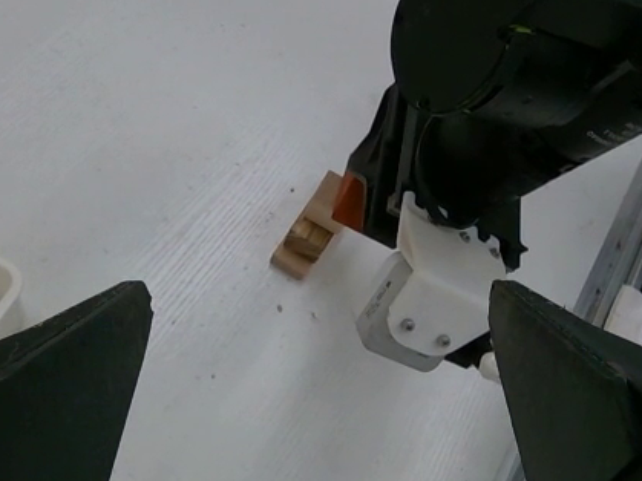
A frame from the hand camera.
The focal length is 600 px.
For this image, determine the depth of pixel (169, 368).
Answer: 42.6 cm
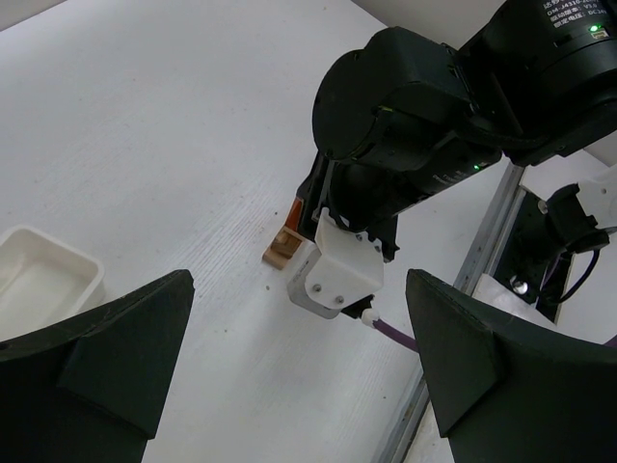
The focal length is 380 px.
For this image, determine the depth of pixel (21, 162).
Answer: 43.6 cm
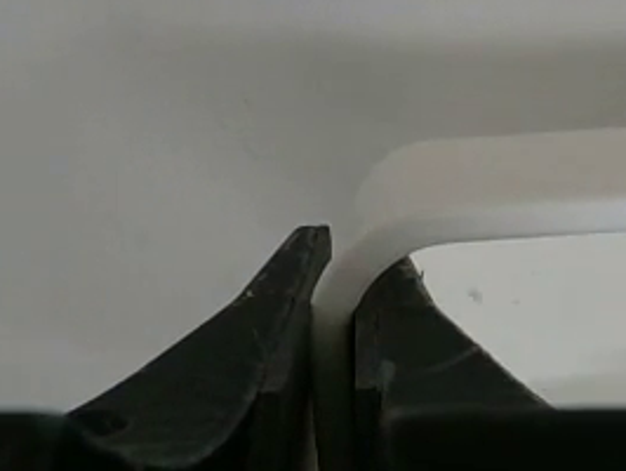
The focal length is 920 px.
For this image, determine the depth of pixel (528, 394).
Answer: 8.1 cm
